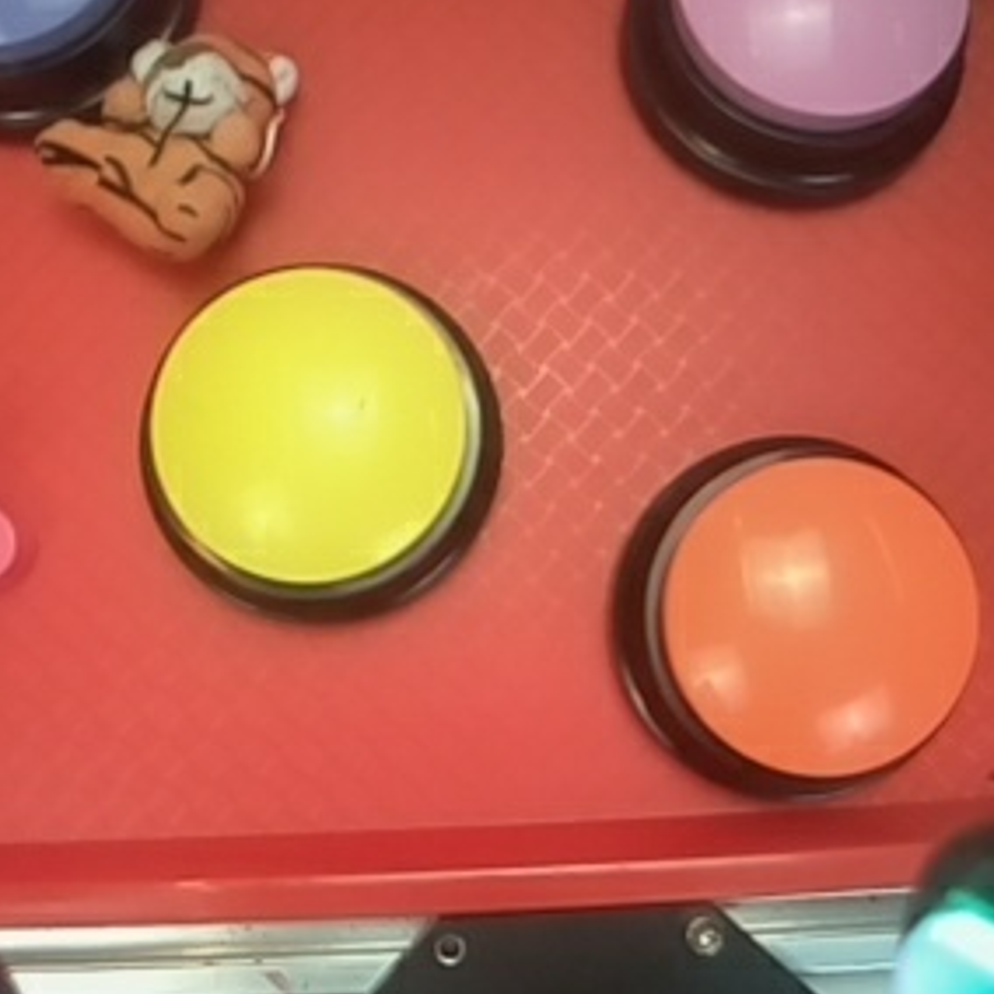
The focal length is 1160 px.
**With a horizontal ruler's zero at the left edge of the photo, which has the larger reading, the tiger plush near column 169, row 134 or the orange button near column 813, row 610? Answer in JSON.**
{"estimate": "the orange button"}

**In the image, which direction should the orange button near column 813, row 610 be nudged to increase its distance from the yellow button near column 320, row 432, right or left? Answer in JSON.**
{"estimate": "right"}

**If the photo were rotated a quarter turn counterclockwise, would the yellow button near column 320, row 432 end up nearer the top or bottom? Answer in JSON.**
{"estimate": "bottom"}

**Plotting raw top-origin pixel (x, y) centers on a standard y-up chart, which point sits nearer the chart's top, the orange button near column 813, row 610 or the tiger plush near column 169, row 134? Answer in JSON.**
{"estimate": "the orange button"}

